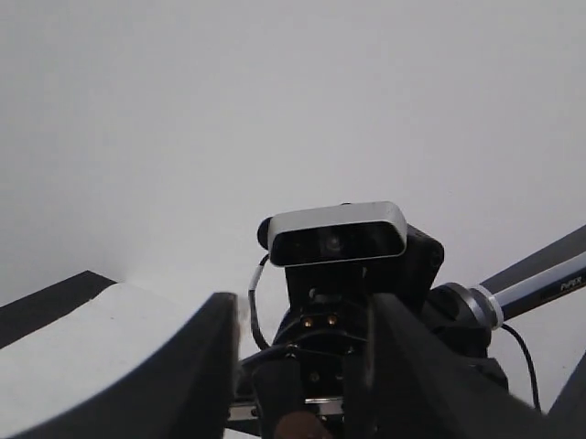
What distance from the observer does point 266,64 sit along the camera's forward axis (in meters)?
0.681

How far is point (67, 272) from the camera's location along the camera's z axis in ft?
2.879

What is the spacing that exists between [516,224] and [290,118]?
368 millimetres

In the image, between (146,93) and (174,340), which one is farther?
(146,93)

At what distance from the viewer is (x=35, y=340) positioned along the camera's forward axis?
0.623m

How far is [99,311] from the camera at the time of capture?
74.1 cm

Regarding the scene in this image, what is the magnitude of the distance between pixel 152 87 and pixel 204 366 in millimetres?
717

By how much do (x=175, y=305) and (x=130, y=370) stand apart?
216 mm

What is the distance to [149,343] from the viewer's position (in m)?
0.703

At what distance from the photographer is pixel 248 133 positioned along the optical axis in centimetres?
72.0

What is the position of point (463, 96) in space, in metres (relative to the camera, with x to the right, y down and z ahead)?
(0.236, -0.144, 0.632)

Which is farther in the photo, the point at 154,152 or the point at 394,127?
the point at 154,152

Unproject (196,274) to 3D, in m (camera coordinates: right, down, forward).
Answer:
(-0.176, 0.136, 0.816)

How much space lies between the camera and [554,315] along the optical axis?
2.235 ft

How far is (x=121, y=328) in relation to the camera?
0.716 metres

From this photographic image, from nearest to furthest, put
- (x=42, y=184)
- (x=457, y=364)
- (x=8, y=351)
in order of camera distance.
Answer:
(x=457, y=364), (x=8, y=351), (x=42, y=184)

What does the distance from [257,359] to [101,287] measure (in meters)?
0.703

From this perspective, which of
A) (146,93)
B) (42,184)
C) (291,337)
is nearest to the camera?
(291,337)

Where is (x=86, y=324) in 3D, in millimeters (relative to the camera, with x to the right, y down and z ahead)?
(-316, 190, 696)

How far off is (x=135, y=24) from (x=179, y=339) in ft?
2.382

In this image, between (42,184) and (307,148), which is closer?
(307,148)

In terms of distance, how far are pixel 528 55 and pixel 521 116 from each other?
0.262ft

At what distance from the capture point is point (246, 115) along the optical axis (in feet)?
2.339
